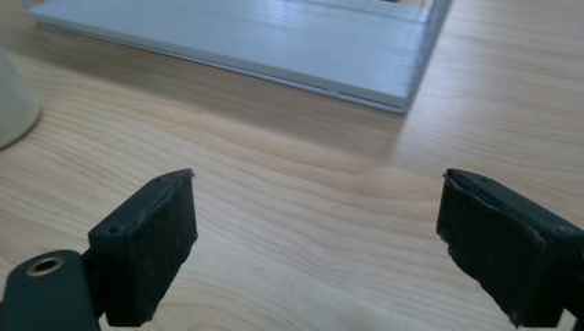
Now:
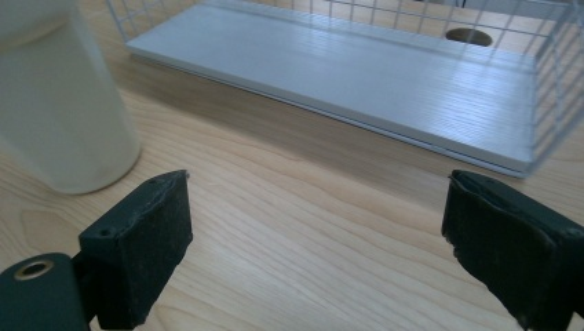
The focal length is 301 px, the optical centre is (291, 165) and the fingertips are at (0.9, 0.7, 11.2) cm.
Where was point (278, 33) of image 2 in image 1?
out of view
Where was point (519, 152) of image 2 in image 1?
[399, 89]
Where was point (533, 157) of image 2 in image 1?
[409, 93]
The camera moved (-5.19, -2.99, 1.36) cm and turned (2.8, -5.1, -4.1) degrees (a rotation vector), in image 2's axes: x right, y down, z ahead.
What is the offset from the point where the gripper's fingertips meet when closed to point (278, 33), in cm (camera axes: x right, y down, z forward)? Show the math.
In image 1: out of view, so can't triangulate
Depth ≈ 33.0 cm
Right of the camera = (x - centre x) * depth / focal length = (278 - 291) * 33.0 / 301 = -1.4 cm
Down from the camera = (y - centre y) * depth / focal length = (33 - 165) * 33.0 / 301 = -14.5 cm
Offset = (right, down, depth) - fingertips = (-1.4, -14.5, 33.0) - (0.9, 0.7, 11.2) = (-2.3, -15.2, 21.8) cm
Between the fingers? no
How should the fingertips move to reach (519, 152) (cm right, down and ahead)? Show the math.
In image 1: (399, 89)
Lens distortion: small
Without the rotation = (399, 89) rotated by (-2.8, 5.1, 4.1) degrees = (434, 111)
Shift in x = 434 - 519 = -85 px
Pixels from centre = 434 - 291 = 143 px
Depth = (focal length * move right - pixels from centre * move ahead) / shift = (301 * (-5.19) - 143 * 1.36) / (-85) = (-1562.19 - 194.48) / (-85) = -1756.67 / (-85) = 20.7 cm
Right of the camera ≈ 15.9 cm
Down from the camera ≈ -0.9 cm
Offset = (right, down, depth) - fingertips = (15.9, -0.9, 20.7) - (0.9, 0.7, 11.2) = (15.0, -1.6, 9.5) cm
Between the fingers? no
